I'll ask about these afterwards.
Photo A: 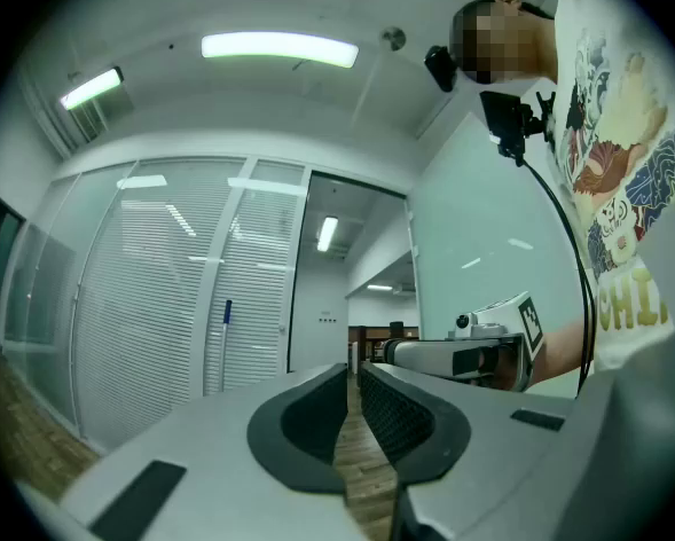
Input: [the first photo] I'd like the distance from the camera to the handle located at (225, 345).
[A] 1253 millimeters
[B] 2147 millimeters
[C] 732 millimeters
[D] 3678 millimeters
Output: [C] 732 millimeters
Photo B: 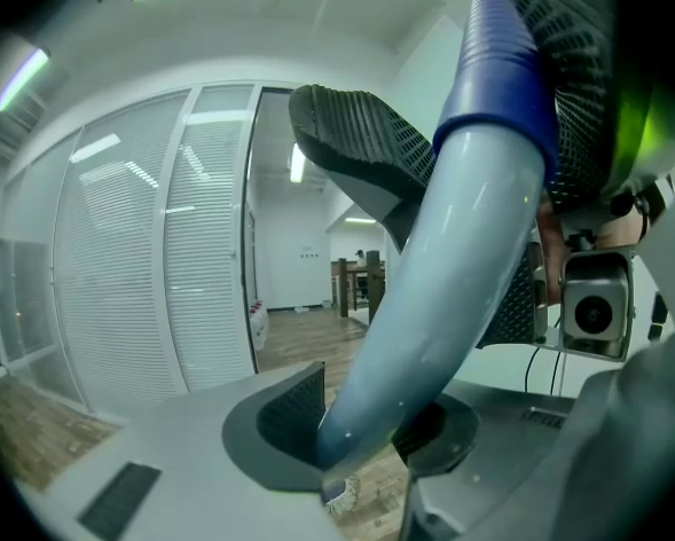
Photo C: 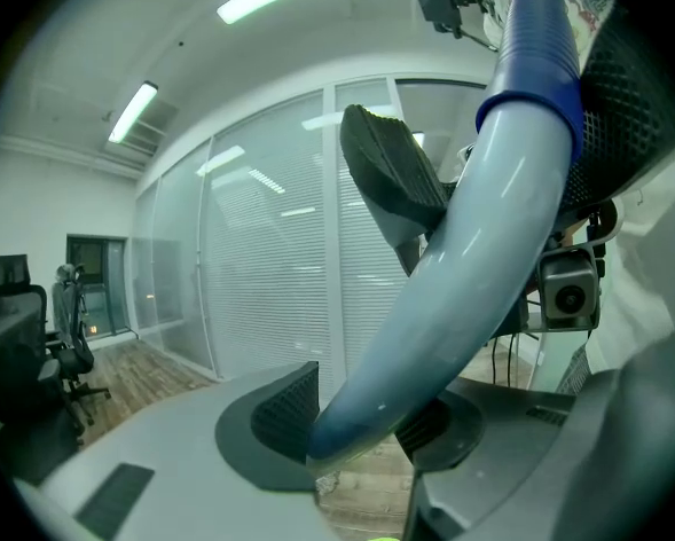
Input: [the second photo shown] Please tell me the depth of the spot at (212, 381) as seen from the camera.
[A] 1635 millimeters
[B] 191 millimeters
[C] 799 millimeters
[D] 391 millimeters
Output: [C] 799 millimeters
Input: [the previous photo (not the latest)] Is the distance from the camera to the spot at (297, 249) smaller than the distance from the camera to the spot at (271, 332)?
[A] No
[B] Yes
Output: [A] No
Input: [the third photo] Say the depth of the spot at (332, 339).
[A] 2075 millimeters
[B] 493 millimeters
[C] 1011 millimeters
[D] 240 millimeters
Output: [C] 1011 millimeters
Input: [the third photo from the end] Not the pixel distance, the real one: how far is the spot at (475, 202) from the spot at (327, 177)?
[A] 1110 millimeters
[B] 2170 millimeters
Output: [A] 1110 millimeters
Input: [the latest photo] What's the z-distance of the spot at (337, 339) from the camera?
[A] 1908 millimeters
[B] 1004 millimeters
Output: [B] 1004 millimeters
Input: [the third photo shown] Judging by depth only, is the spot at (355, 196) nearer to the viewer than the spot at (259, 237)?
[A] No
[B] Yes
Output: [B] Yes
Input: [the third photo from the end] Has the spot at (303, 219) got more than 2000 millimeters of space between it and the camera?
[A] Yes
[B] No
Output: [B] No
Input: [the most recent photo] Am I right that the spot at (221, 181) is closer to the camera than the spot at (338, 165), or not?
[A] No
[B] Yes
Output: [A] No
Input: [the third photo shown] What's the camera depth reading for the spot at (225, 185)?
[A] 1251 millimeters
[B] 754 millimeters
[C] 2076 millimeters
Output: [A] 1251 millimeters
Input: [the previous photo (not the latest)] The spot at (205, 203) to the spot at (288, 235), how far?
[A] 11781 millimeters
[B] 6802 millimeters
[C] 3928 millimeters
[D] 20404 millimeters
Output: [C] 3928 millimeters
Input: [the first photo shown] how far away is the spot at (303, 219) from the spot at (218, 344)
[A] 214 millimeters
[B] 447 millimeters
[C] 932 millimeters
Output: [C] 932 millimeters
